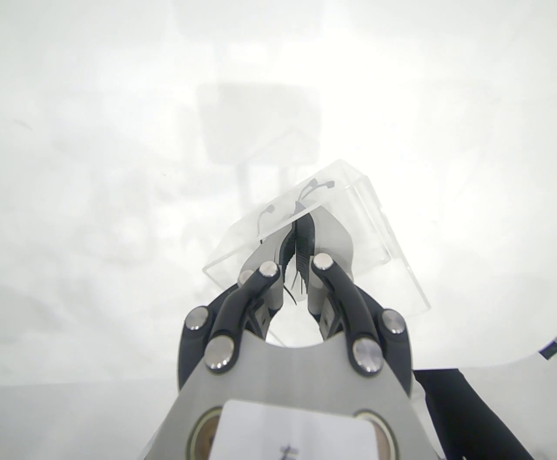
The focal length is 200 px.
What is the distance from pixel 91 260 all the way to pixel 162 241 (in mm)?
62

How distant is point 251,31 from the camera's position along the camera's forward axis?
3.64 inches

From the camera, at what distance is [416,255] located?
0.151 meters

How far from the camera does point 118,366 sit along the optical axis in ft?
0.713

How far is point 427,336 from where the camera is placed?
0.193 m

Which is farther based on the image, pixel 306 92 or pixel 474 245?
pixel 474 245

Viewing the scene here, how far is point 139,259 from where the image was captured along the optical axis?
0.153m

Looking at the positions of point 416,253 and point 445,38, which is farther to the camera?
point 416,253

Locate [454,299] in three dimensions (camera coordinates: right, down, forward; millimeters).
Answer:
(141, 75, 172)

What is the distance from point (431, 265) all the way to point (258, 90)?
0.175 m

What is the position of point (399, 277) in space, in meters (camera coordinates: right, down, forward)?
(0.087, 0.052, 0.161)

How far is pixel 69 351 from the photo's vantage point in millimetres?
205

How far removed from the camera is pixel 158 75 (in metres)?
0.100

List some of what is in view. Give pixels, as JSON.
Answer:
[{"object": "thin black zip tie", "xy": [288, 292]}]

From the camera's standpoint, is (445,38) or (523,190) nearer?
(445,38)

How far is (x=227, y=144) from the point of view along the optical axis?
0.116 metres

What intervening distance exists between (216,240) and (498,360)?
315mm

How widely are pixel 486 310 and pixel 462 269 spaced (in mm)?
60
